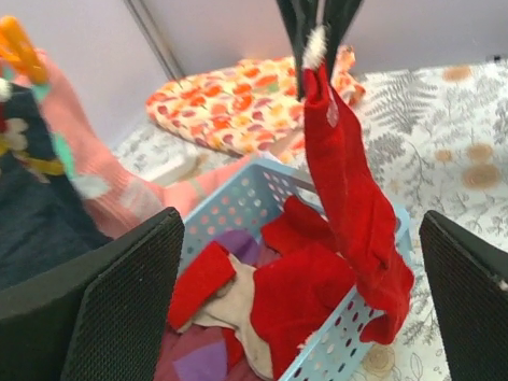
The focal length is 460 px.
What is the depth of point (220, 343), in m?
0.40
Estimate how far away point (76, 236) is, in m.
0.35
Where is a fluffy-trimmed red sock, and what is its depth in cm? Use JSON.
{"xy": [302, 284], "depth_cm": 40.3}
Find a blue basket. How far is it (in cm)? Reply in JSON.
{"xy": [242, 206], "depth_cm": 50.3}
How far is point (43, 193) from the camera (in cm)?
32.5
